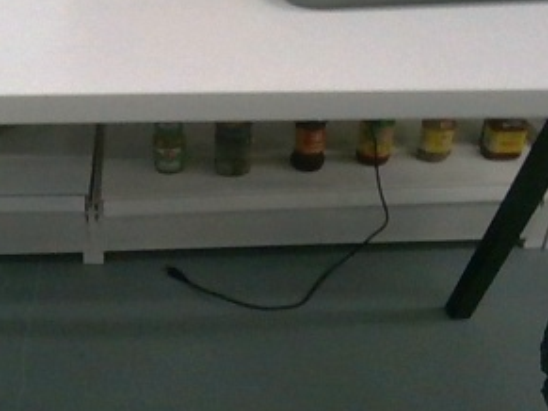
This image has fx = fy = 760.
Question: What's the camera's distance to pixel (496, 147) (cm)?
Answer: 161.2cm

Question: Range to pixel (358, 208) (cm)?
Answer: 152.1cm

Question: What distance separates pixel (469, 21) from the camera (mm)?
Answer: 606mm

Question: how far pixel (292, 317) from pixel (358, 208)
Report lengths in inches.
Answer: 10.0in

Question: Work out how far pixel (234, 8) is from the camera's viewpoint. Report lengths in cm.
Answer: 60.1cm

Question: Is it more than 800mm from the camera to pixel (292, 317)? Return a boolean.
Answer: true

